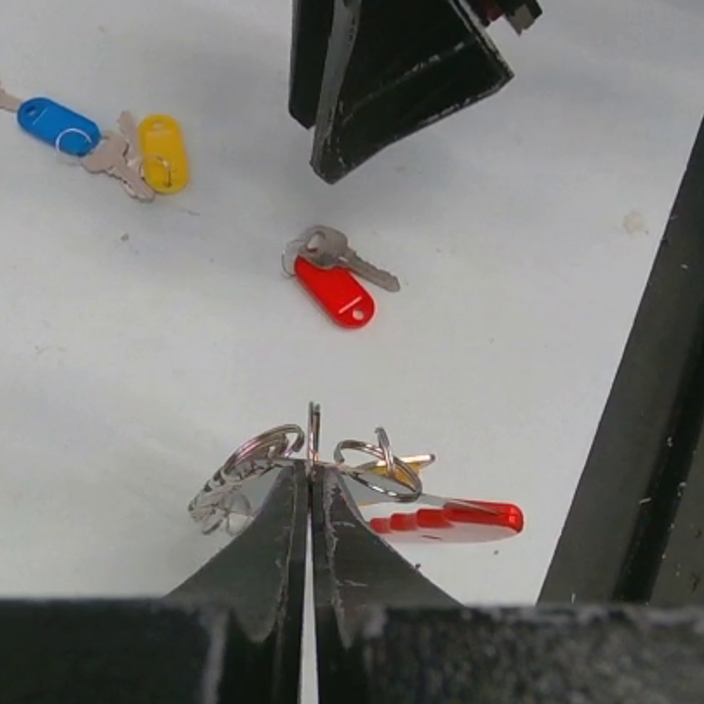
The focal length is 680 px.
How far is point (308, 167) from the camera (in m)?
0.35
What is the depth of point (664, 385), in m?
0.32
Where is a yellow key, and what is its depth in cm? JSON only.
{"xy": [159, 131], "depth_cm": 35.0}
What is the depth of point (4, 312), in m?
0.33
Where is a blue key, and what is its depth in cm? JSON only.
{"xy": [58, 126], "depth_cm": 35.1}
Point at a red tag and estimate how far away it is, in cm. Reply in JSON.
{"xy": [352, 308], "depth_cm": 32.3}
